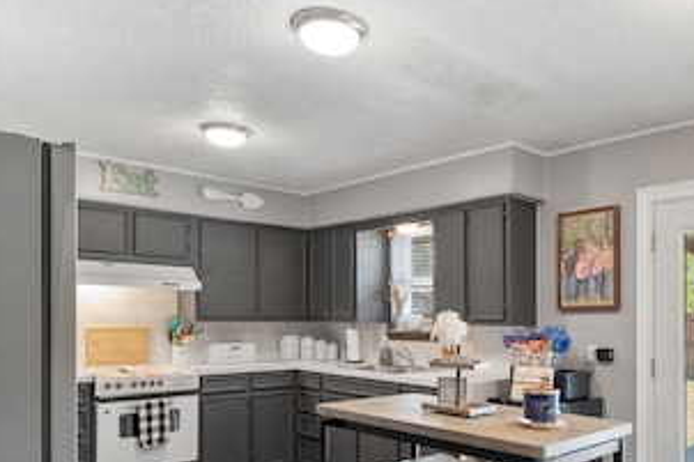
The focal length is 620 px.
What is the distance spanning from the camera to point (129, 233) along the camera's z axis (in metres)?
5.14

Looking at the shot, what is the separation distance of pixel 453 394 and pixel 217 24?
1.75 metres

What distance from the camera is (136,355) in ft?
17.7

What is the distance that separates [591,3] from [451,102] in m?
1.18

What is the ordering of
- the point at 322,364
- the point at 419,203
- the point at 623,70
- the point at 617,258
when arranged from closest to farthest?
the point at 623,70
the point at 617,258
the point at 419,203
the point at 322,364

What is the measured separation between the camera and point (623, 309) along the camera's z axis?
140 inches

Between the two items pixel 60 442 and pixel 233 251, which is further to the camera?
pixel 233 251

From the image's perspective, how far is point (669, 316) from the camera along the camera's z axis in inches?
130

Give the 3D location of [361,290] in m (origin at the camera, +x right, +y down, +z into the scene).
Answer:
(0.17, 0.54, 5.42)

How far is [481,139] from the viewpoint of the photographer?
159 inches

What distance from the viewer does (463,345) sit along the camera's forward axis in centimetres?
270

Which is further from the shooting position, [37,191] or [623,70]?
[623,70]

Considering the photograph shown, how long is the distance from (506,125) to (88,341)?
11.8ft

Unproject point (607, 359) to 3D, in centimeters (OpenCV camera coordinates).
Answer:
(164, 80, 357)

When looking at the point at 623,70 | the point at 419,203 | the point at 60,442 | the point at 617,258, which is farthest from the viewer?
the point at 419,203

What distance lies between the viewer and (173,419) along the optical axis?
15.5ft

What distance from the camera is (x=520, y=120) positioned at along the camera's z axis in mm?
3600

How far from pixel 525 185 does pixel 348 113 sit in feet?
4.12

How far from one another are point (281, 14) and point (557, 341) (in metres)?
1.65

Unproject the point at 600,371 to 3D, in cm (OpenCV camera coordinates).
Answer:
(162, 89, 364)

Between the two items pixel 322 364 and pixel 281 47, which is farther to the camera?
pixel 322 364

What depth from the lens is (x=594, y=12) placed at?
232cm

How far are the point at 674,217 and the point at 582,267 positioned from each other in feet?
2.21
